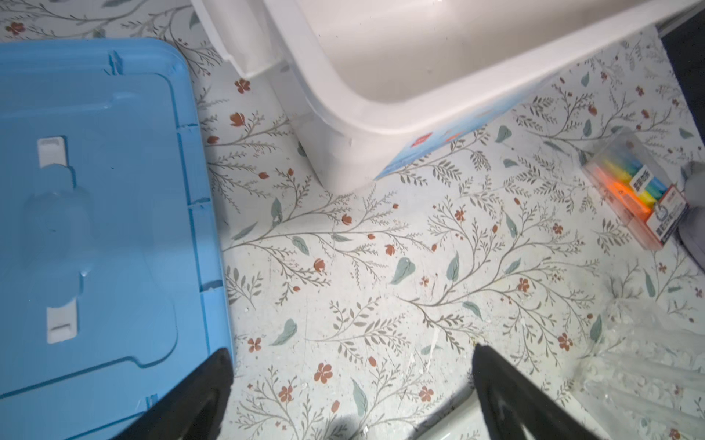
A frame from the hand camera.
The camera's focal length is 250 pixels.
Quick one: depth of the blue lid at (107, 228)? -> approx. 9 in
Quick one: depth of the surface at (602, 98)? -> approx. 15 in
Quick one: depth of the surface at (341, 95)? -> approx. 4 in
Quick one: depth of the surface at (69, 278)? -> approx. 8 in
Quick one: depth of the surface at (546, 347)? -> approx. 11 in
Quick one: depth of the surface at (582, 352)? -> approx. 11 in
